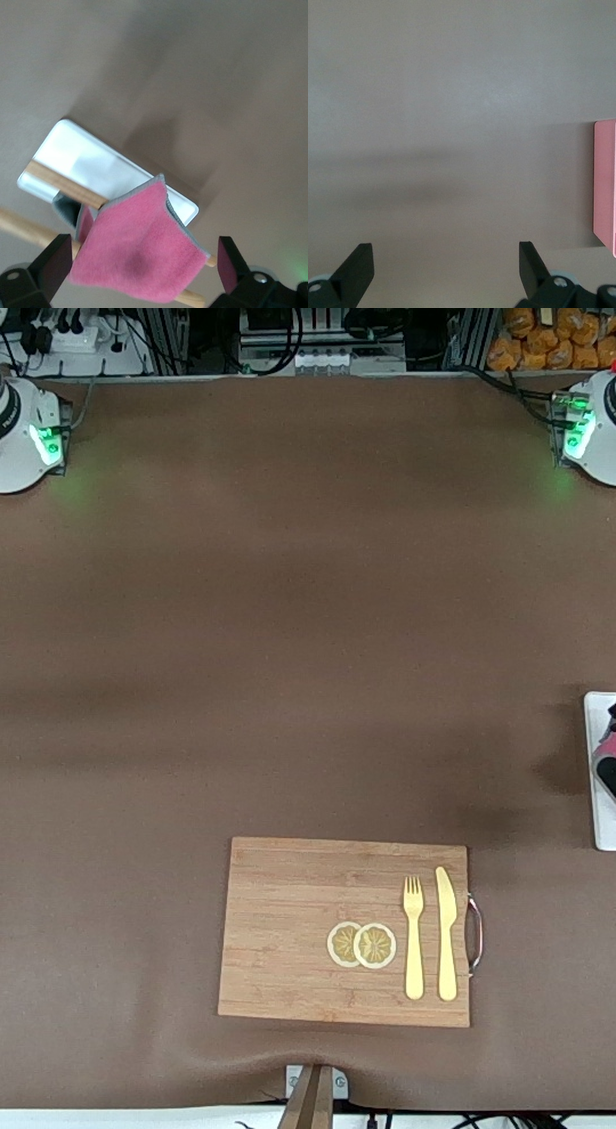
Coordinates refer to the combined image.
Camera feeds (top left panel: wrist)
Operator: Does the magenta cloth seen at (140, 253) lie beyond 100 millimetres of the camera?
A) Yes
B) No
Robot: A
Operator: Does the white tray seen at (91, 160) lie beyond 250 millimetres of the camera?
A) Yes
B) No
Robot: A
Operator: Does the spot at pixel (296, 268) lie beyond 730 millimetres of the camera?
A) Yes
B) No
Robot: B
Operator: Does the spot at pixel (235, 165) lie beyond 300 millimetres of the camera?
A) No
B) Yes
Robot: B
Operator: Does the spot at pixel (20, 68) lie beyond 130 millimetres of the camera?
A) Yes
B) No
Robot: A
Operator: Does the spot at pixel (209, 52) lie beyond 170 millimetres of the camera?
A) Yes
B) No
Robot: A
